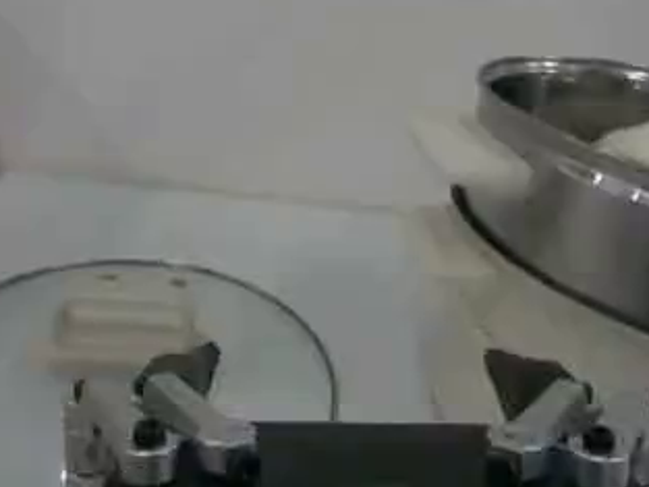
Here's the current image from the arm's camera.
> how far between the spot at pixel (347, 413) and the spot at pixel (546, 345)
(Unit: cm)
Close to 15.9 cm.
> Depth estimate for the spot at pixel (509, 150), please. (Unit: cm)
Maybe 34.5 cm.
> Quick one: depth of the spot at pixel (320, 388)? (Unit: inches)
Roughly 18.8 in from the viewpoint.
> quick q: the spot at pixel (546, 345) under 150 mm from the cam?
No
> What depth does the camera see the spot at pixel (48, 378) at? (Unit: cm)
I'd say 45.0 cm.
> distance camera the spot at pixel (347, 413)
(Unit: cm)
Around 46.5 cm.
